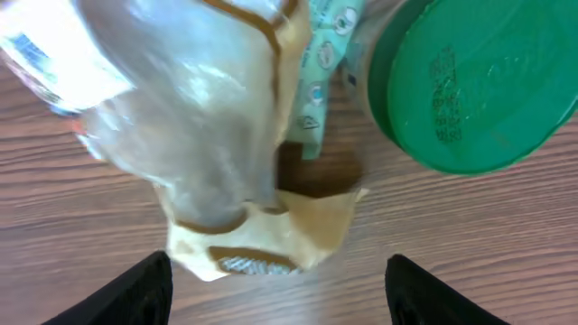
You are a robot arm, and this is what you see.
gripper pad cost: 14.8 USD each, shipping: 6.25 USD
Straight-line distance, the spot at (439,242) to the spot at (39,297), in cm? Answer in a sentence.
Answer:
The actual distance between the spot at (439,242) and the spot at (39,297) is close to 32.8 cm.
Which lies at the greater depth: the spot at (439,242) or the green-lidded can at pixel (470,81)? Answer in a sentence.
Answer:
As for the spot at (439,242) and the green-lidded can at pixel (470,81), the farther away is the spot at (439,242).
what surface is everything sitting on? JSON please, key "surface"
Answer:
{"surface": "brown wood-grain tabletop"}
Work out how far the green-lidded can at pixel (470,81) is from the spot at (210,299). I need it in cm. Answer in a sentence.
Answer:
distance from the green-lidded can at pixel (470,81) to the spot at (210,299) is roughly 24.1 cm
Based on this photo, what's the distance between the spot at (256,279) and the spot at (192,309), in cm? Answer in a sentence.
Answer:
In the real scene, the spot at (256,279) and the spot at (192,309) are separated by 6.6 cm, point to point.
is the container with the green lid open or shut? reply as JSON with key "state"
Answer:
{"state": "shut"}
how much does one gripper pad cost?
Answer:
14.8 USD
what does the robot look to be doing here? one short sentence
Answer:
The gripper seems to be reaching for items on a table, perhaps to pick one up.
